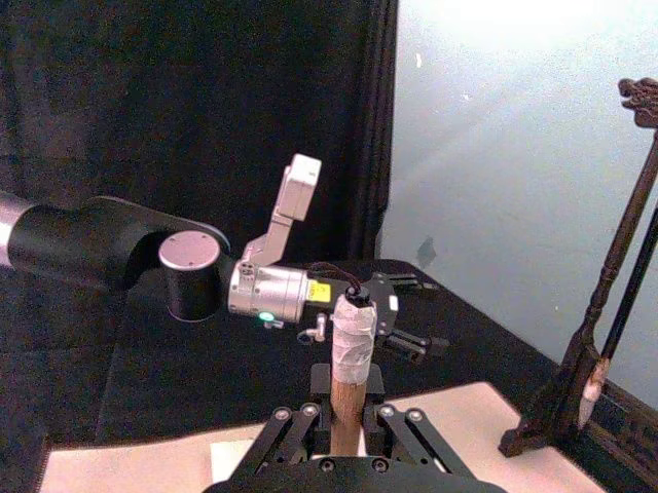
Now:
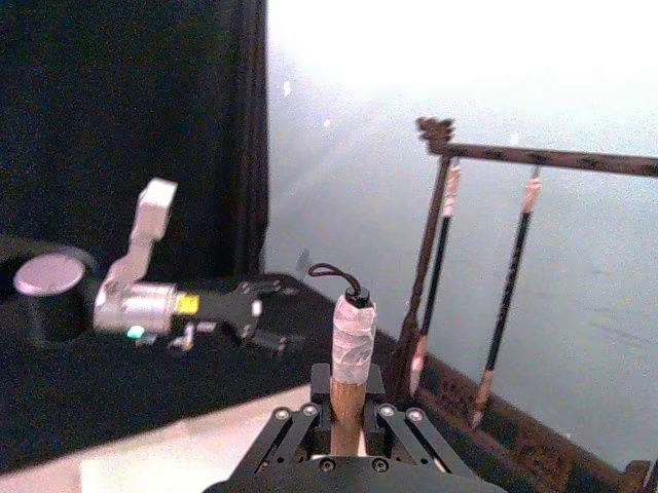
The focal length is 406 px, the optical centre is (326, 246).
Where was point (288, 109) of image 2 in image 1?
[419, 83]
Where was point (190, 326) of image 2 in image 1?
[322, 317]
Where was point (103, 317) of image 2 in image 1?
[236, 299]
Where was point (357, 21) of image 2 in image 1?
out of view
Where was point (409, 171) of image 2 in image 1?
[575, 151]
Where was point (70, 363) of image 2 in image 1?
[200, 337]
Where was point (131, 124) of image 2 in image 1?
[259, 103]
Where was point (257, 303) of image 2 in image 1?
[394, 297]
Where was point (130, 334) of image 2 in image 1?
[259, 319]
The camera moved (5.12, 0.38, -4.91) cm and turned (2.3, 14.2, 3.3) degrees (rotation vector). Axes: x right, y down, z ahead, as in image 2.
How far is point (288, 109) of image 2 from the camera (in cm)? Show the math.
Match in image 1: (419, 83)
Lens distortion: small
Without the rotation = (419, 83) rotated by (-2.3, -14.2, -3.3) degrees = (308, 103)
Shift in x = 308 - 288 = 20 px
Pixels from centre = 308 - 326 = -18 px
Depth = (focal length × move right - pixels from centre × move ahead) / shift = (406 × 5.12 - (-18) × (-4.91)) / 20 = (2078.72 - 88.38) / 20 = 1990.34 / 20 = 99.5 cm
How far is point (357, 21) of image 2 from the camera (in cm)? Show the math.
Match in image 1: out of view, so can't triangulate
Depth ≈ 76.1 cm
